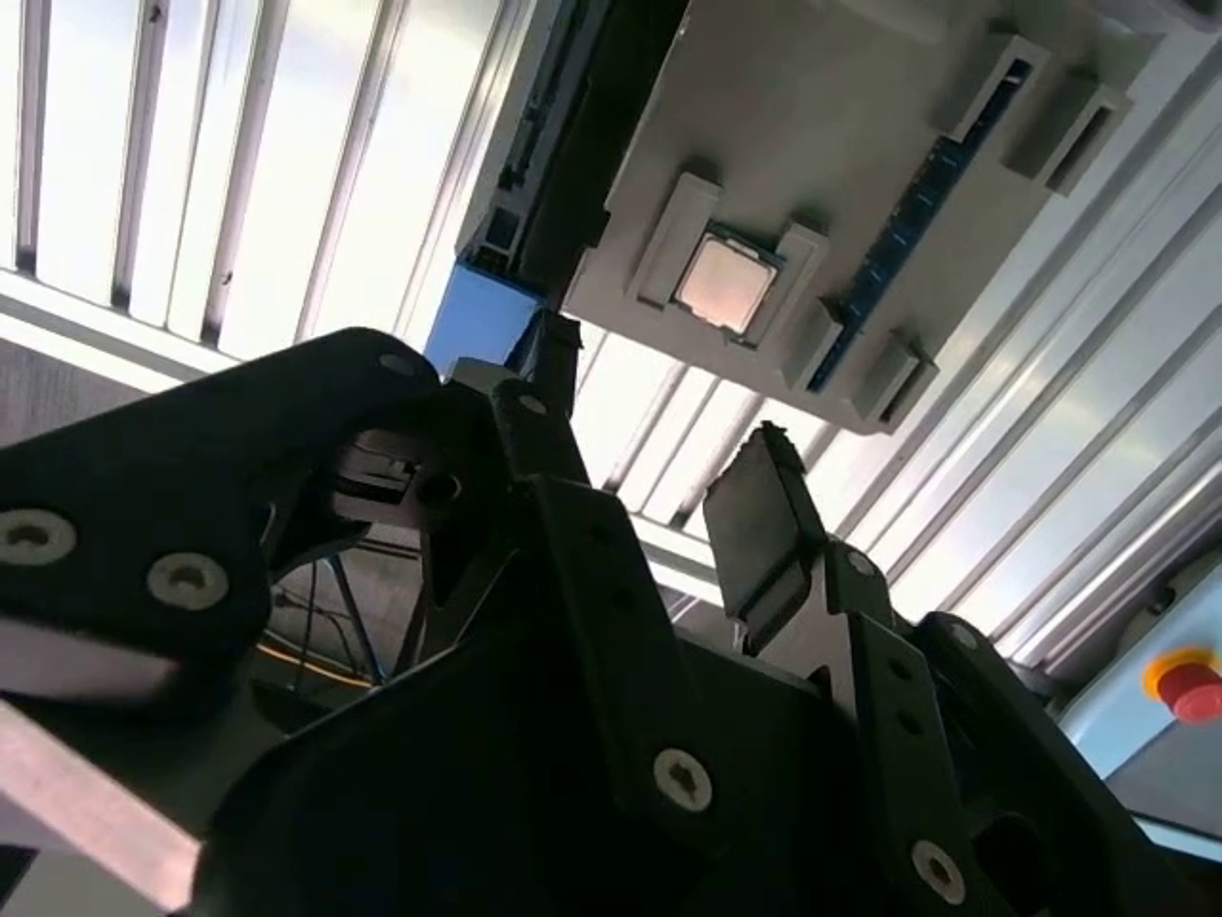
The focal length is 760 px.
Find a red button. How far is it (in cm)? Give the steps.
Position in the image: (1190, 688)
Edges: (1189, 663), (1189, 723)
Size in the image = 723 − 663 = 60 px
Physical size ≈ 2.9 cm
Distance = focal length × physical size ÷ size in the image = 760 × 2.9 ÷ 60 = 36.7 cm
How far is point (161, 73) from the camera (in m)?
0.287
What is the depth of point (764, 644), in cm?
12.1
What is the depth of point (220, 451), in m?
0.078
